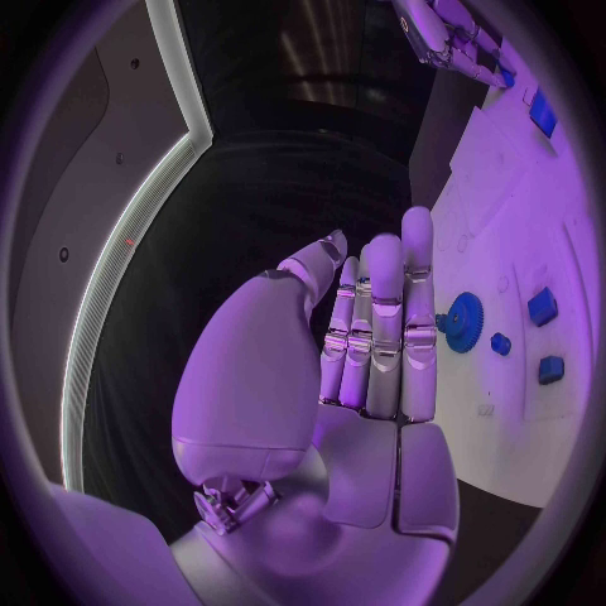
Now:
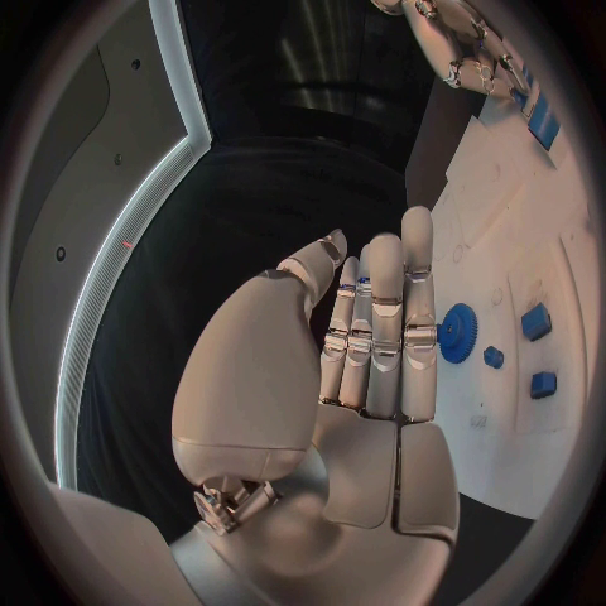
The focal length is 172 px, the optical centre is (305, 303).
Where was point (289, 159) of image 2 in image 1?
[291, 153]
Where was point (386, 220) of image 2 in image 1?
[390, 211]
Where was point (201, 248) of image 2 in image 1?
[204, 243]
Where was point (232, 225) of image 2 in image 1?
[235, 220]
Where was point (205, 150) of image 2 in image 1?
[206, 146]
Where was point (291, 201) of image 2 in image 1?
[293, 194]
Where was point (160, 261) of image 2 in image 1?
[164, 258]
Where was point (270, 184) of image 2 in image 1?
[273, 178]
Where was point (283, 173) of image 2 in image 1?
[285, 167]
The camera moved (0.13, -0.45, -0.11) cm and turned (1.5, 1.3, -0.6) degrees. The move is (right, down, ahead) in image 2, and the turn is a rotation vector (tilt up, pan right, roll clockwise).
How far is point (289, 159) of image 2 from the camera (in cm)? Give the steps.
Match in image 1: (291, 153)
Lens distortion: too large to triangulate
Depth by eye ≈ 86.2 cm
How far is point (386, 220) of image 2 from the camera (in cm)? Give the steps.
Match in image 1: (390, 211)
Lens distortion: too large to triangulate
Depth by eye ≈ 67.0 cm
